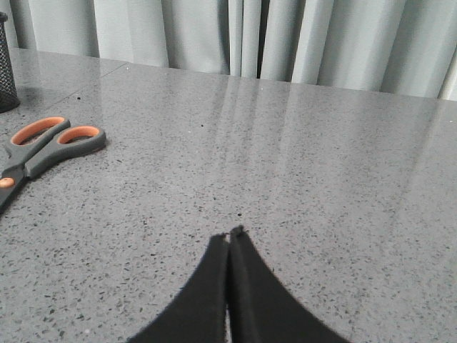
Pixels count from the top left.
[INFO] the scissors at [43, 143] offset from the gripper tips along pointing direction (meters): 0.202
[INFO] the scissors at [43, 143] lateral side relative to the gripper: left
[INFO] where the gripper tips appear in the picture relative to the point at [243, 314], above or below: above
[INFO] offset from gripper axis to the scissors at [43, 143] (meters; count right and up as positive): (-0.163, -0.021)
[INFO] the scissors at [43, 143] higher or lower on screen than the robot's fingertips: higher
